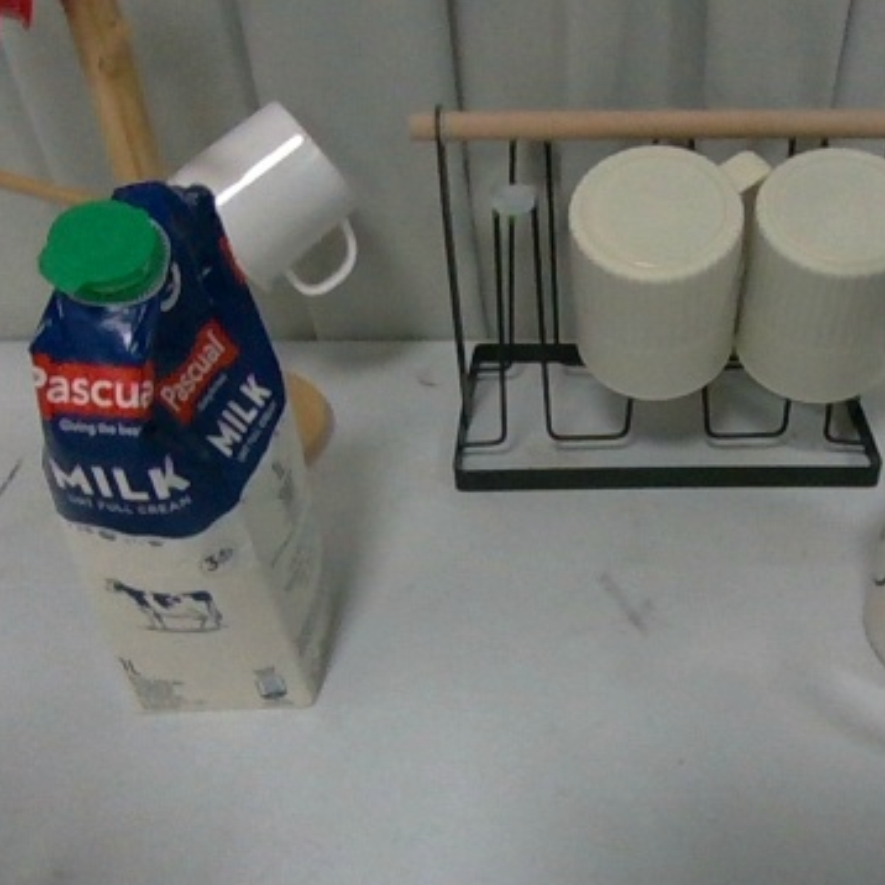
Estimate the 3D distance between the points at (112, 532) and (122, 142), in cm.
21.0
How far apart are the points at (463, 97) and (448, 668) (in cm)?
30.5
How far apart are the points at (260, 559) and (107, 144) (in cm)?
22.1
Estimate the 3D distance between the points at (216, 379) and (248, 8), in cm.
23.1
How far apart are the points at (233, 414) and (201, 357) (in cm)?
2.3
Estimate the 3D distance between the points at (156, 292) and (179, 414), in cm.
5.1
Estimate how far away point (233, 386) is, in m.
0.35
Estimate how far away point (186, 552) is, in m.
0.33
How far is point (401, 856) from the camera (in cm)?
35.0
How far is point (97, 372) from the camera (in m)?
0.29
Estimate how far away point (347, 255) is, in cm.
51.5
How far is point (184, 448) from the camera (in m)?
0.32
